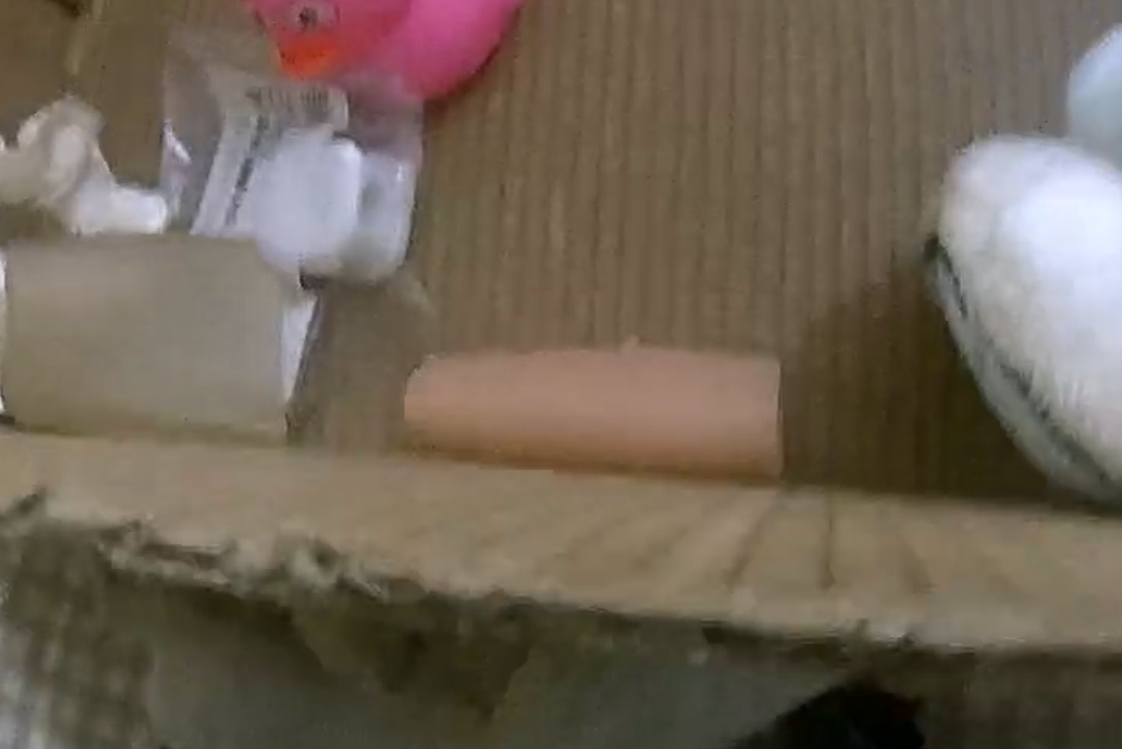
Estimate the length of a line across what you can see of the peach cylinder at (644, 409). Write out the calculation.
Physical span ≈ 5.1 cm
Opposite edges: (404, 394), (781, 418)
Span in the image = √((781 − 404)² + (418 − 394)²) = 378 px
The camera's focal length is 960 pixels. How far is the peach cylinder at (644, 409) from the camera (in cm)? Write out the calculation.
Depth = focal length × physical span / span in the image = 960 × 5.1 / 378 = 13.0 cm
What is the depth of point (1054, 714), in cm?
10.1
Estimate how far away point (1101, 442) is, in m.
0.070
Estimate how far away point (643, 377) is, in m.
0.122
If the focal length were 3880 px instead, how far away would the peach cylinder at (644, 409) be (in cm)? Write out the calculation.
Depth = focal length × physical span / span in the image = 3880 × 5.1 / 378 = 52.3 cm
